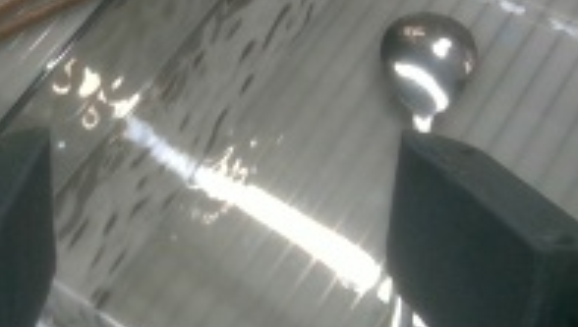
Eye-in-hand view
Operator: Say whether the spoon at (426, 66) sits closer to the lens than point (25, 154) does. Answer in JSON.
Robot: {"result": false}
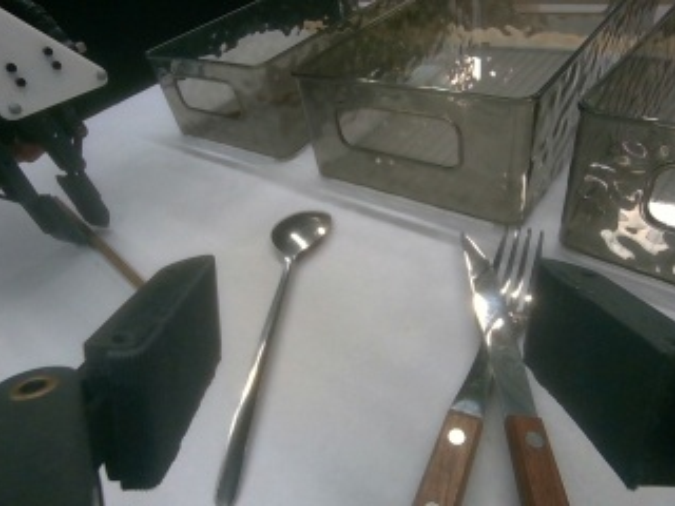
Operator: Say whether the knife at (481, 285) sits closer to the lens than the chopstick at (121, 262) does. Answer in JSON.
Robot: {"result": true}
